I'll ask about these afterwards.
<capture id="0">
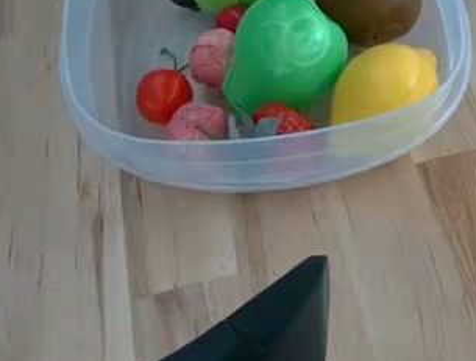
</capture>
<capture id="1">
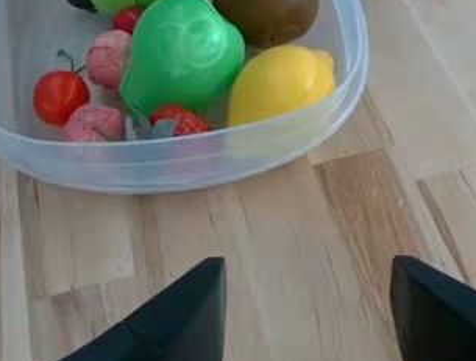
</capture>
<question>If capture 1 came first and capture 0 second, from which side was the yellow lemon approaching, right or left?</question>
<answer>Left.</answer>
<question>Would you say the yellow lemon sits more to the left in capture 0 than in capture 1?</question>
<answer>No.</answer>
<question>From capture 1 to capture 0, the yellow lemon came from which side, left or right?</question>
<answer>Left.</answer>
